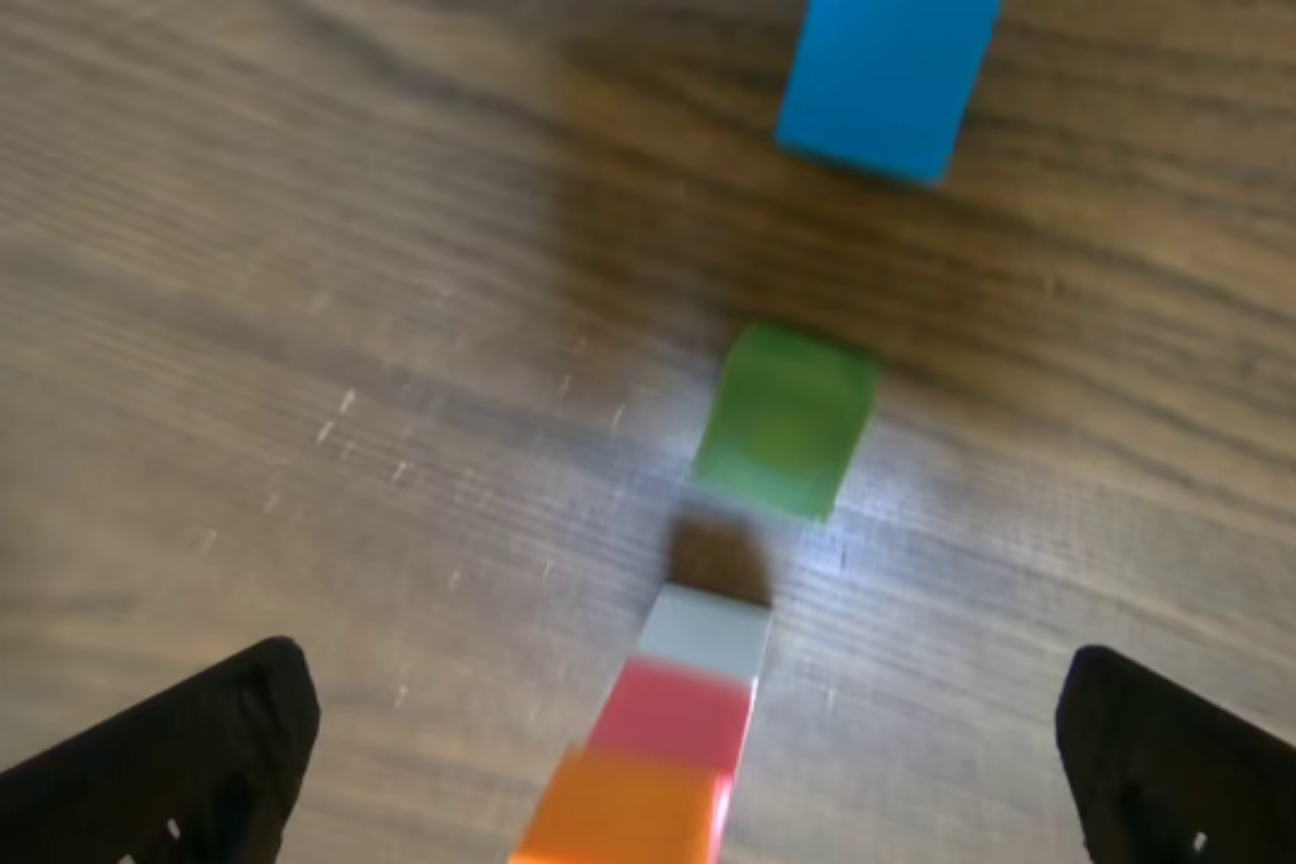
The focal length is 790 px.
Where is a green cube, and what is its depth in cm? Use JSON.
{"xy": [786, 421], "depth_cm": 13.4}
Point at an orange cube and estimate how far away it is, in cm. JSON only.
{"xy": [632, 814], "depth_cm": 12.0}
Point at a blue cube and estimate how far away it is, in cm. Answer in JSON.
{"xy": [891, 87], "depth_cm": 11.5}
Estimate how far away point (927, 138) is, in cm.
11.6
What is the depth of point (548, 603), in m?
0.19
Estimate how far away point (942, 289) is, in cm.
14.7
